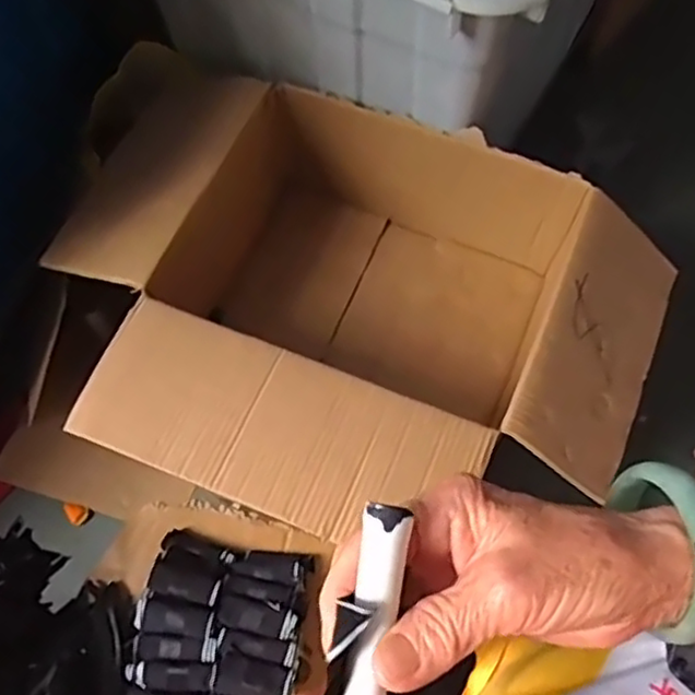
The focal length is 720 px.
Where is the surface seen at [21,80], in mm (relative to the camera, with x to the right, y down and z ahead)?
(-445, -364, 997)

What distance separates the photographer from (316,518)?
762mm

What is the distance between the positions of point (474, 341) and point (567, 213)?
0.238 m

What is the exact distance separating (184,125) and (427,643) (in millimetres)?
1022

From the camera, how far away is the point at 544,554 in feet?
0.810

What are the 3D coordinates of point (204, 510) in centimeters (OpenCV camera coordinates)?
(-15.7, 18.0, 79.2)

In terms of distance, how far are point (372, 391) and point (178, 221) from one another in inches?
13.57

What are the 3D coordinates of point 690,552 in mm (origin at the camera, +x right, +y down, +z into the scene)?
(123, 73, 257)

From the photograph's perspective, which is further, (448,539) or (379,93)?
(379,93)

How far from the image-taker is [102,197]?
103.6 cm

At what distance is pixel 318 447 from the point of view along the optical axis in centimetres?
79.7

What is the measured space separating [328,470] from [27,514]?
30.61 inches

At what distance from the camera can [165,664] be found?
681 mm

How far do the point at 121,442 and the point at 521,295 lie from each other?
2.137 feet

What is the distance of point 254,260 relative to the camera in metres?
1.089

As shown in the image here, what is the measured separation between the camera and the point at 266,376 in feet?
2.692

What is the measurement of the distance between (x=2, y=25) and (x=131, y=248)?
1.085 ft

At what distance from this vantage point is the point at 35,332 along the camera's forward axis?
4.358ft

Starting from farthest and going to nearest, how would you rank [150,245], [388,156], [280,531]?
[388,156]
[150,245]
[280,531]

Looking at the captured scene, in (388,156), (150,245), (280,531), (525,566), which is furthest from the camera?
(388,156)

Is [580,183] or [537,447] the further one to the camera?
[580,183]

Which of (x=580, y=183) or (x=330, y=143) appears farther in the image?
(x=330, y=143)

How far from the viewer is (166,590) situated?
71.0 centimetres
